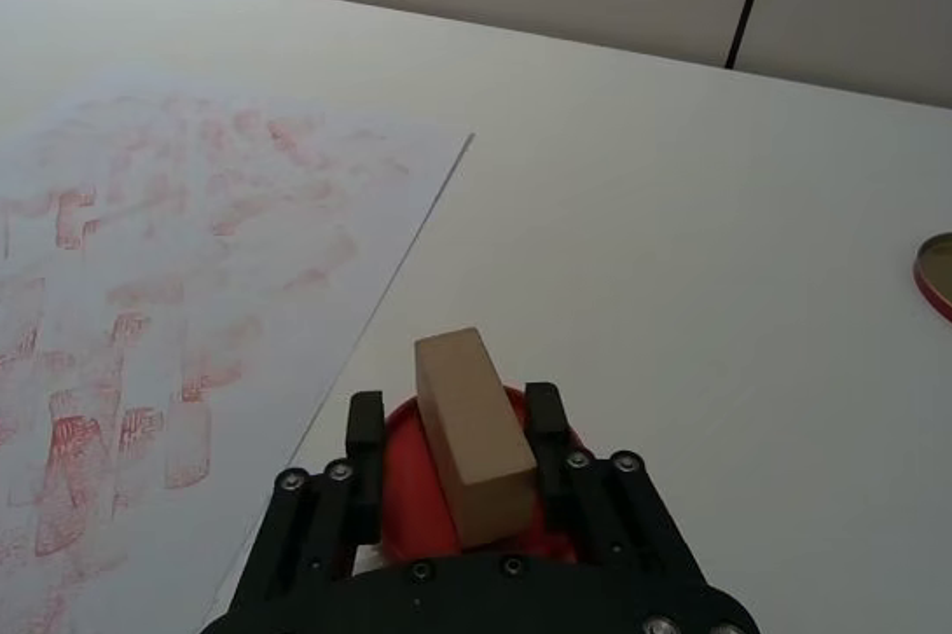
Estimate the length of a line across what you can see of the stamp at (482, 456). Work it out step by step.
True size ≈ 4.8 cm
Edge pixels: (442, 334), (509, 536)
Size in the image = √((509 − 442)² + (536 − 334)²) = 213 px
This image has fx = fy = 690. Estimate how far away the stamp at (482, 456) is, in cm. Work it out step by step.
Depth = focal length × true size / size in the image = 690 × 4.8 / 213 = 15.5 cm
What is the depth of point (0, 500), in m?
0.178
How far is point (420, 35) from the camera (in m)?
0.405
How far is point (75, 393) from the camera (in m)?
0.206
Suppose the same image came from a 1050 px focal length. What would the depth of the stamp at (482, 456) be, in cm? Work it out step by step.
Depth = focal length × true size / size in the image = 1050 × 4.8 / 213 = 23.7 cm
